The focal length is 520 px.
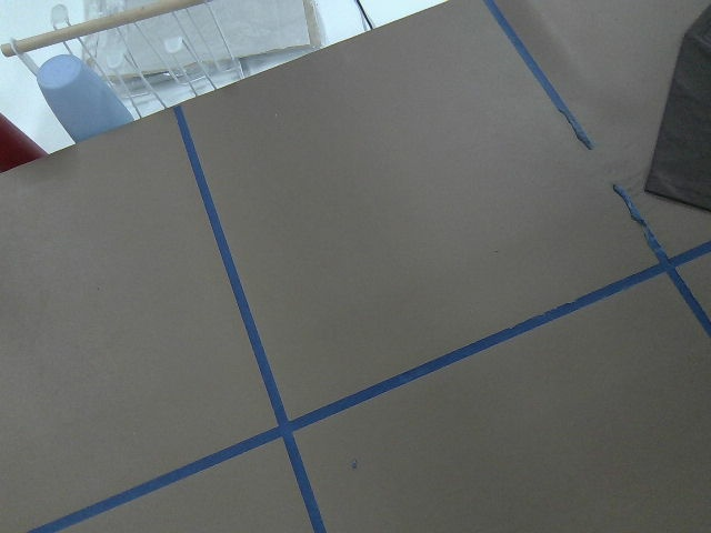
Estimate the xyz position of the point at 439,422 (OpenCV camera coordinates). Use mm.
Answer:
(77, 141, 476)

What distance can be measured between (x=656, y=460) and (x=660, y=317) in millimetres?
131

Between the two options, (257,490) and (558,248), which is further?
(558,248)

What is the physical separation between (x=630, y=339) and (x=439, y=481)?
0.223 m

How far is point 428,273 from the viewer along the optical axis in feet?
1.719

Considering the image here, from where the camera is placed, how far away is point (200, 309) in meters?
0.531

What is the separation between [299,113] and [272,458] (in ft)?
1.237

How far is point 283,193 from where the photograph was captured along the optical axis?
56.8cm

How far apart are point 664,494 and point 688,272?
0.208 meters

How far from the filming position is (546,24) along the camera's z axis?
615mm

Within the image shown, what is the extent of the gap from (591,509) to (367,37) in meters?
0.558

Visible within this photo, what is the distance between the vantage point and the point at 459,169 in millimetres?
561

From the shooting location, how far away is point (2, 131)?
0.620 meters

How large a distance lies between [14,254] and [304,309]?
33.4 cm

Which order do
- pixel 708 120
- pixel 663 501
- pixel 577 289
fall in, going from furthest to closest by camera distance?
pixel 708 120 → pixel 577 289 → pixel 663 501

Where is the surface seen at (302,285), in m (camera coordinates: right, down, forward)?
(-0.055, 0.017, 0.531)

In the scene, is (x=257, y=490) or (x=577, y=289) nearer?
(x=257, y=490)

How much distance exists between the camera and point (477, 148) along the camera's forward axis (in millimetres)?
568

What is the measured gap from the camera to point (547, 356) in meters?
0.487

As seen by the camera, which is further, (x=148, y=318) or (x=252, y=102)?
(x=252, y=102)

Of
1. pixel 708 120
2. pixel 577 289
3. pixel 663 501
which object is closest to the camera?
pixel 663 501

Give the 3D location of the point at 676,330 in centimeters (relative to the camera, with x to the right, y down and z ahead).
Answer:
(30.1, 5.7, 48.5)

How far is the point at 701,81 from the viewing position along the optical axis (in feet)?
1.876
